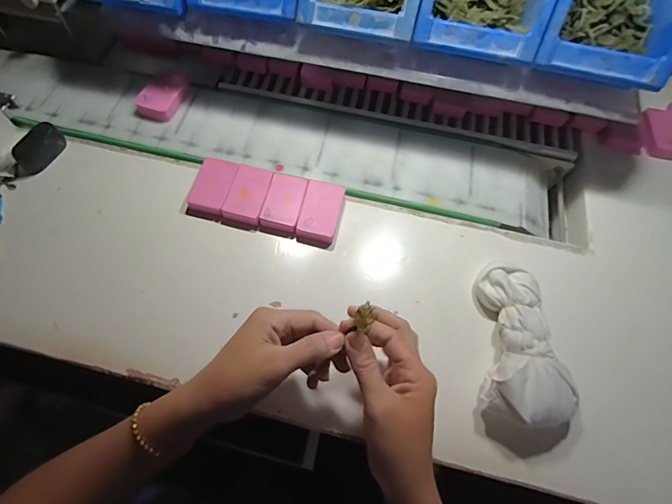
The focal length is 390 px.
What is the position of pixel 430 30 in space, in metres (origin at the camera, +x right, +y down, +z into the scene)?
(0.096, -0.228, 0.402)

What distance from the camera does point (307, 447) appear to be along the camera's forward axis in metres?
0.42

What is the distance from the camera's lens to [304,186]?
0.46m

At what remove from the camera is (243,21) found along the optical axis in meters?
0.44

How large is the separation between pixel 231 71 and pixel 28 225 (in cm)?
33.5

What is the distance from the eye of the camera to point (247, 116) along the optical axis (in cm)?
51.4

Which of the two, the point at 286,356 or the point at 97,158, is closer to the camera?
the point at 286,356

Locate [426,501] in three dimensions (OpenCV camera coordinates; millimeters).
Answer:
(65, 182, 304)

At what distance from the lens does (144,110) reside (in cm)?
48.2

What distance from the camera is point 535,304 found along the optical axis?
1.385 ft

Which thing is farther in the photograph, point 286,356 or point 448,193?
point 448,193

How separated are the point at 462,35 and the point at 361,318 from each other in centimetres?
30.8

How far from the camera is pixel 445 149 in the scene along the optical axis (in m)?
0.52

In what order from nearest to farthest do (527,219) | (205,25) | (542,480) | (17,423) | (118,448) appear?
(118,448) < (542,480) < (205,25) < (527,219) < (17,423)

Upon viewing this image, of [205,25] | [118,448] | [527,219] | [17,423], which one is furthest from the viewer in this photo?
[17,423]

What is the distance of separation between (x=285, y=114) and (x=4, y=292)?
0.39m

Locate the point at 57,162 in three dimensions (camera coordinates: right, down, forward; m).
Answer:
(-0.356, -0.115, 0.471)

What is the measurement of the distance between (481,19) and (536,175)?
212mm

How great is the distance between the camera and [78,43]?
51.4 centimetres

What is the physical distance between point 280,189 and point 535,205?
315mm

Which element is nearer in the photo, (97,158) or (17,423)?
(97,158)

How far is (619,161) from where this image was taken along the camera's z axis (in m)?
0.55
